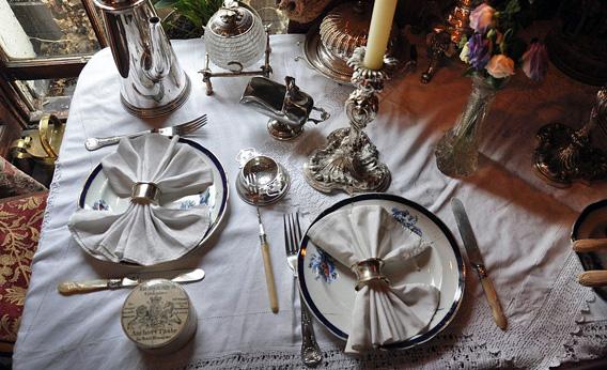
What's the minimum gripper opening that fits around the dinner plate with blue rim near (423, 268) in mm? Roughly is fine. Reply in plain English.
The estimated width of the dinner plate with blue rim near (423, 268) is 219 millimetres.
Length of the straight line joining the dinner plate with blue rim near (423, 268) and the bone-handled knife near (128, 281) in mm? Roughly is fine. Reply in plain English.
Straight-line distance, the dinner plate with blue rim near (423, 268) to the bone-handled knife near (128, 281): 401 millimetres.
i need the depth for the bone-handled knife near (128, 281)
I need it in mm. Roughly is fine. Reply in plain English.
The bone-handled knife near (128, 281) is at a depth of 806 millimetres.
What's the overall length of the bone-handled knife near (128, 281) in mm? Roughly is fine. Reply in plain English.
The real-world length of the bone-handled knife near (128, 281) comes to approximately 199 millimetres.
